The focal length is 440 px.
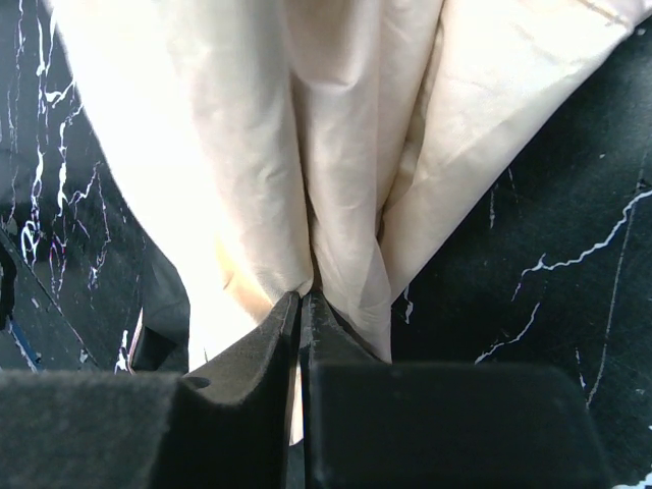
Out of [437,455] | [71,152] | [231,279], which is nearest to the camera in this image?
[437,455]

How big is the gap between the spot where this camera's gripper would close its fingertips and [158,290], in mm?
88

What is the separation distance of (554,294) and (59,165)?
0.275 metres

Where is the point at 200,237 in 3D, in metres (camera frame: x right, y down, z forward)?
(-0.044, -0.002, 0.154)

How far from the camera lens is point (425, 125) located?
0.396 ft

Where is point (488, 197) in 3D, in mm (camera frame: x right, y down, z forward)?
(42, -12, 115)

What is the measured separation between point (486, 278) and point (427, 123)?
0.144ft

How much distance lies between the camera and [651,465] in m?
0.099

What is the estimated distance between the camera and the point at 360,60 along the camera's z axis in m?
0.108

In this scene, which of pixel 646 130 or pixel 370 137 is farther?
pixel 370 137

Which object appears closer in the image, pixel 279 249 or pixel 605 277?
pixel 605 277

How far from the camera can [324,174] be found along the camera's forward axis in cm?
11.8

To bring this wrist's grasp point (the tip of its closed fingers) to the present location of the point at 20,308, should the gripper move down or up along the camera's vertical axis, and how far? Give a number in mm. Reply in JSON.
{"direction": "down", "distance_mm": 32}

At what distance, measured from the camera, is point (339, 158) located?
0.378 ft

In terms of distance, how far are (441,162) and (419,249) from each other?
0.025 m

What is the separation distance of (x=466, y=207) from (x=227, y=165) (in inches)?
2.57

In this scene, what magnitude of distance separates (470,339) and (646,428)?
4.3cm

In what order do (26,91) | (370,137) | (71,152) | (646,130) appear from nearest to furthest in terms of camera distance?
(646,130), (370,137), (71,152), (26,91)

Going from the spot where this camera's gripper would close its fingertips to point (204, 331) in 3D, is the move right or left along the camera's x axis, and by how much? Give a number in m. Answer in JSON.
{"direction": "left", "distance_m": 0.038}

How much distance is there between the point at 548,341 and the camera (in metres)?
0.110

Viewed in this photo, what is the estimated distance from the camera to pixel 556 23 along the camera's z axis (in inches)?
3.77

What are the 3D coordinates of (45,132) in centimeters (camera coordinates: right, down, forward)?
(-17.5, -7.0, 27.2)

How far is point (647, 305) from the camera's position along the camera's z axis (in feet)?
0.317

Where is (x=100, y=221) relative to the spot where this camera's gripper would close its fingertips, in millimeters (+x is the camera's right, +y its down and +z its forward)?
(-116, -32, 93)

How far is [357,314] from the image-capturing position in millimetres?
131

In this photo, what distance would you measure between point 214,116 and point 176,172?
0.131 feet

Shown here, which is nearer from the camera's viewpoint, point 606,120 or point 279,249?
point 606,120
